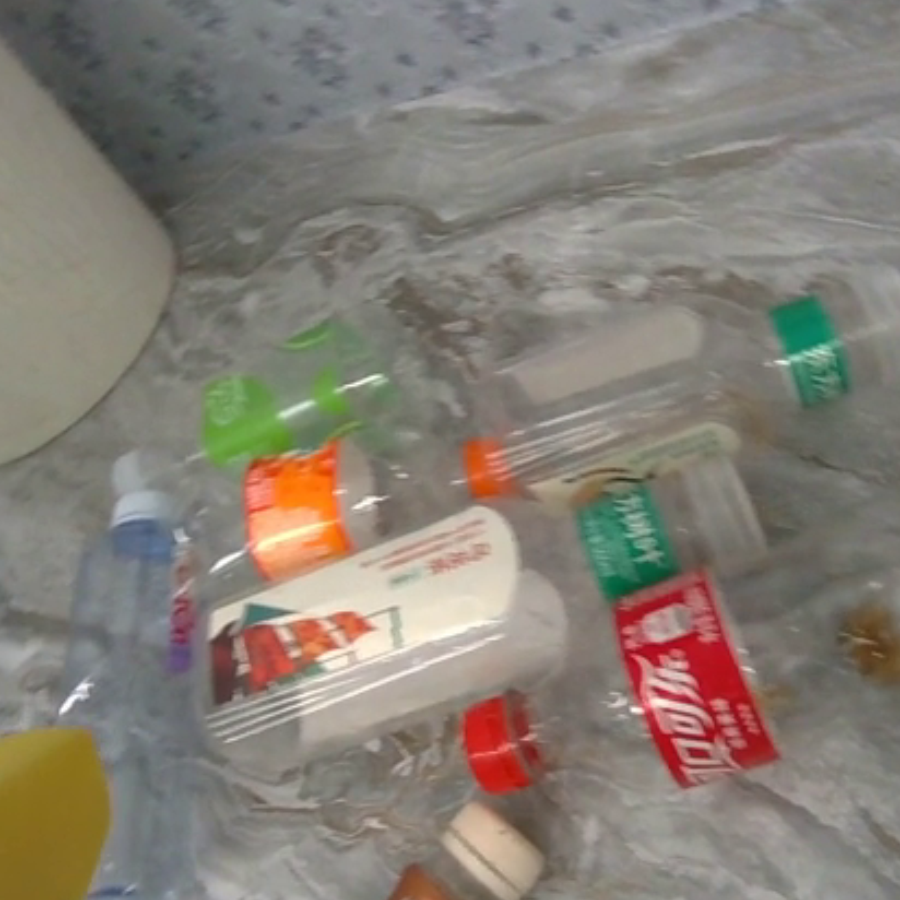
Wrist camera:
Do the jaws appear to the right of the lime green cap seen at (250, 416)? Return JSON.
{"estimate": true}

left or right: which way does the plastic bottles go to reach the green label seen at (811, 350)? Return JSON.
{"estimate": "right"}

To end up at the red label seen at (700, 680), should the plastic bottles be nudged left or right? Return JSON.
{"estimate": "right"}

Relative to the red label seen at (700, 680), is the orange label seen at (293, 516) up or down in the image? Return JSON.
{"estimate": "up"}

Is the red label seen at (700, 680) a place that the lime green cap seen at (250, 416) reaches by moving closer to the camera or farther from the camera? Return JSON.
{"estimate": "closer"}

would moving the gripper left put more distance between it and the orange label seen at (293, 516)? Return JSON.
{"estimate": false}

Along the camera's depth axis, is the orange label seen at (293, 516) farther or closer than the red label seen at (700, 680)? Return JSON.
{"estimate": "farther"}

